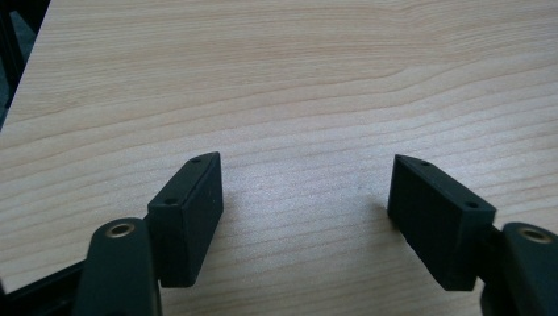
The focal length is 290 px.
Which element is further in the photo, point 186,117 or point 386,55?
point 386,55

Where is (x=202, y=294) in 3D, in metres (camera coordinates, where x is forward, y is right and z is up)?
(0.096, -0.026, -0.046)

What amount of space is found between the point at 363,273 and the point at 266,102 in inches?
3.30

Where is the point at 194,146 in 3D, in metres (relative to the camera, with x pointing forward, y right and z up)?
(0.124, -0.037, 0.005)

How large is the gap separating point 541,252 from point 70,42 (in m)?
0.21

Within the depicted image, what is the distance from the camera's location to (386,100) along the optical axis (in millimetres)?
136

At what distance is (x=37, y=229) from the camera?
0.347 ft

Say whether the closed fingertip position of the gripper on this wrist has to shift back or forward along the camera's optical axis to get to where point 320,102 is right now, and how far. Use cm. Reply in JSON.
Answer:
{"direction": "forward", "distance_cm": 2.2}

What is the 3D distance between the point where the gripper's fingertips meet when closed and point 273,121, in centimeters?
3.2

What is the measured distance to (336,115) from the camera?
0.434 ft

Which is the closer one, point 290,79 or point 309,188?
point 309,188

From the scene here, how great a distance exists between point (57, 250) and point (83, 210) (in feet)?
0.05

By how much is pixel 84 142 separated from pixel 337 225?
0.11 m

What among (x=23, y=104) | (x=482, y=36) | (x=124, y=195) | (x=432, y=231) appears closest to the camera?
(x=432, y=231)

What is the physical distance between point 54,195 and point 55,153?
2.0 centimetres

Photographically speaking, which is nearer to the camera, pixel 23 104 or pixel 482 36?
pixel 23 104

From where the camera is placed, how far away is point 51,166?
0.12 m

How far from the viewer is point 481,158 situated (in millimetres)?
121

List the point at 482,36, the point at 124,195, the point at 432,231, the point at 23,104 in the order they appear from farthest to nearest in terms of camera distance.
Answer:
the point at 482,36 → the point at 23,104 → the point at 124,195 → the point at 432,231

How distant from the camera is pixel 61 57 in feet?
0.49

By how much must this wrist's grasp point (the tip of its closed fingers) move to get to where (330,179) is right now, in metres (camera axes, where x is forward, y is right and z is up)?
(0.003, 0.011, -0.001)

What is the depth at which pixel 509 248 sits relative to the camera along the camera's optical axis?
56mm

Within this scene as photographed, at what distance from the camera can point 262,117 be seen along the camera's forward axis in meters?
0.13

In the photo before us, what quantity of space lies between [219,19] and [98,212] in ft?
0.40

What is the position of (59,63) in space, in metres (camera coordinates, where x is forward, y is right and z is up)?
(0.147, -0.114, 0.049)

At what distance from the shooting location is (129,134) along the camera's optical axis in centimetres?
12.6

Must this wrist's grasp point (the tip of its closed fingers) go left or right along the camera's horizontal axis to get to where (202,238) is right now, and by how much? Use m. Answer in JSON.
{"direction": "left", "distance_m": 0.030}
